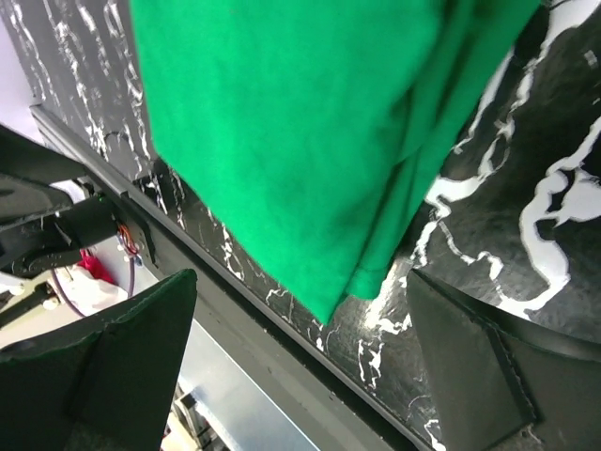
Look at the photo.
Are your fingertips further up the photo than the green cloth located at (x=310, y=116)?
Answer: no
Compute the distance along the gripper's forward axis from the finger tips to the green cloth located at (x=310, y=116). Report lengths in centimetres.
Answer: 4.0 centimetres
